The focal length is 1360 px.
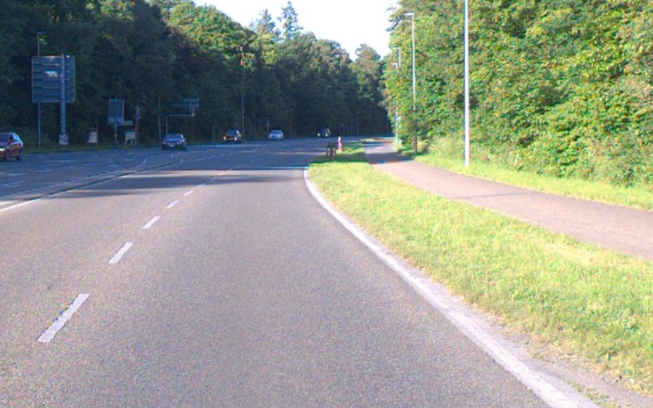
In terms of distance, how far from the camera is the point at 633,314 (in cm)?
1181

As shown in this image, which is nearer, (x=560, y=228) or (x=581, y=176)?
(x=560, y=228)

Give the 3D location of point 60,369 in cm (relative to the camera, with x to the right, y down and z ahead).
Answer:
(-170, 100, 863)

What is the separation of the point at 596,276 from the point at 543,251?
3256mm

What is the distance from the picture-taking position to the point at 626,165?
31.2 meters

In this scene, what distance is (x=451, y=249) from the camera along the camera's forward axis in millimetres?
18276

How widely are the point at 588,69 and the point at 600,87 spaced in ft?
2.75

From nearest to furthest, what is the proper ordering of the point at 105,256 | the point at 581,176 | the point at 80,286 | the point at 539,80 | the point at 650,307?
the point at 650,307, the point at 80,286, the point at 105,256, the point at 581,176, the point at 539,80

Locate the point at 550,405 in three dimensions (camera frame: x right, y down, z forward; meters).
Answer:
(1.28, 1.10, 7.98)

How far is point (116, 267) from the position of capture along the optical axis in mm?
15332

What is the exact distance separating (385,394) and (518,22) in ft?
158

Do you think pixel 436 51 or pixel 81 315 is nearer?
pixel 81 315

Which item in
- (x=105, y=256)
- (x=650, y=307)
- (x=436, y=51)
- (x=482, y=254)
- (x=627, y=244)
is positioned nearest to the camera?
(x=650, y=307)

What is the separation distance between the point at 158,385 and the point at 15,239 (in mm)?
11462

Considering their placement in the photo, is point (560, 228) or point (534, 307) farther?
point (560, 228)

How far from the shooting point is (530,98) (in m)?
46.4

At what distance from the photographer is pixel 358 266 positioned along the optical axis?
1587 cm

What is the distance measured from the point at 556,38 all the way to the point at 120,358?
3962cm

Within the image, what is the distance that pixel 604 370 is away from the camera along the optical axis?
9149 mm

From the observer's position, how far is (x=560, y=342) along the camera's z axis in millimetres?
10266

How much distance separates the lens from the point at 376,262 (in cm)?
1645

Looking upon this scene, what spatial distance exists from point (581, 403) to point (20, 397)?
327 centimetres

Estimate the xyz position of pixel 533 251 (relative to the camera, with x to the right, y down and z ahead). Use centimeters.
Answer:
(279, 60, 1864)
